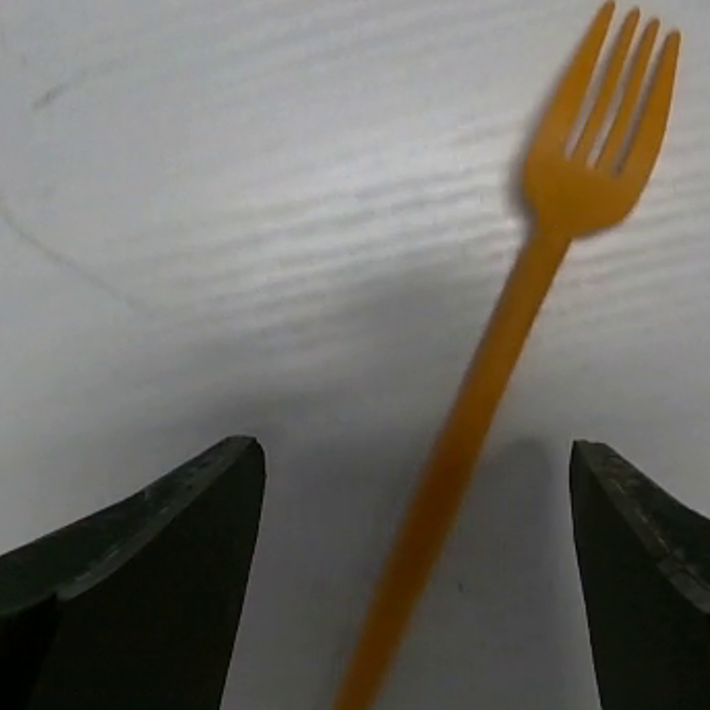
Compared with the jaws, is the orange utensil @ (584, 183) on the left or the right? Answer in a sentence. In the photo, the orange utensil @ (584, 183) is found to the right of the gripper.
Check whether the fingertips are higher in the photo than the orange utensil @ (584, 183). No.
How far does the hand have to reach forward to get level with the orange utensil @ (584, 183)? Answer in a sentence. Along where the gripper points, the separation between its tips and the orange utensil @ (584, 183) is 1.9 in.
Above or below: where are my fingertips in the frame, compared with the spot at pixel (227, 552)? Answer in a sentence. The fingertips appear above the spot at pixel (227, 552) in the frame.
